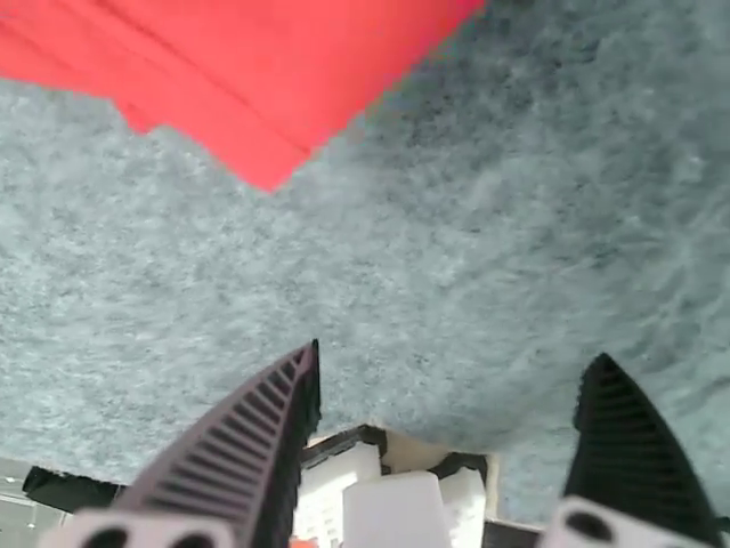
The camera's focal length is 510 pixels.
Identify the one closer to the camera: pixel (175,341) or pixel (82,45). That would be pixel (82,45).
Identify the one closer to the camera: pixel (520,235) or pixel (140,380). That would be pixel (520,235).
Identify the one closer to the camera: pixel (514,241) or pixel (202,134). That would be pixel (202,134).
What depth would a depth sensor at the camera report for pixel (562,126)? Somewhere near 15.6 cm.
